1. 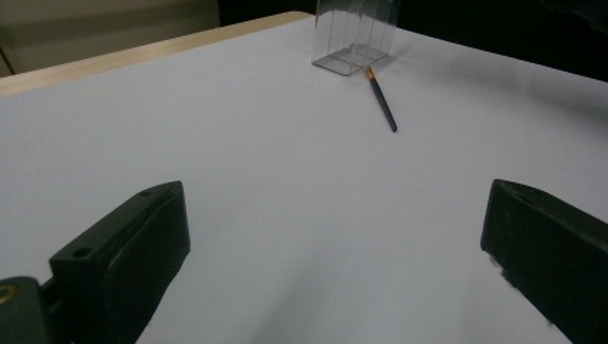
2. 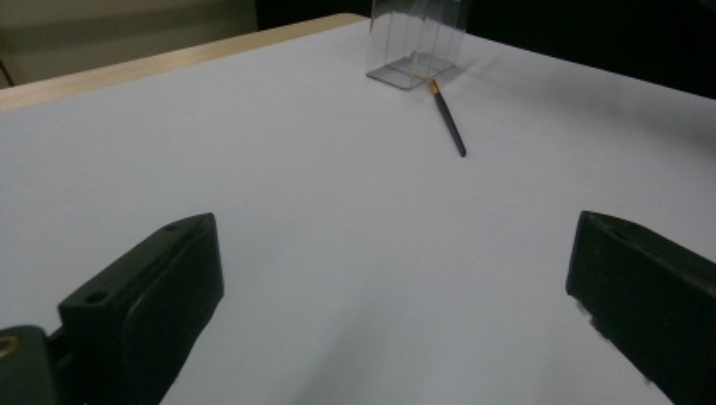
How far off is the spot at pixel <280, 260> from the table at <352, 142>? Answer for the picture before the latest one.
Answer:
roughly 140 mm
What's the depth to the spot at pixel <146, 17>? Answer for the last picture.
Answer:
roughly 1377 mm
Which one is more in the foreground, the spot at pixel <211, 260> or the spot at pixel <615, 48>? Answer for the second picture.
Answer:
the spot at pixel <211, 260>
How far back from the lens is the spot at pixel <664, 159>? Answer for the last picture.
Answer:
roughly 337 mm
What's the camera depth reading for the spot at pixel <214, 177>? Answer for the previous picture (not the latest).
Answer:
roughly 232 mm
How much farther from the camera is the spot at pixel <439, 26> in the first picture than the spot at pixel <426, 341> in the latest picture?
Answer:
511 mm
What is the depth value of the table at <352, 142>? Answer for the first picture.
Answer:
roughly 284 mm
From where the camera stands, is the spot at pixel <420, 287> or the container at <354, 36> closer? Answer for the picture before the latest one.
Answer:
the spot at pixel <420, 287>
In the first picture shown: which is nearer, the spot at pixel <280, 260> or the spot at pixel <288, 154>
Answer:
the spot at pixel <280, 260>
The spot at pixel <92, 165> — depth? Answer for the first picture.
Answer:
roughly 229 mm
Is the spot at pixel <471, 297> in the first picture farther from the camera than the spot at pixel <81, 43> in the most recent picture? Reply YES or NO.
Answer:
NO
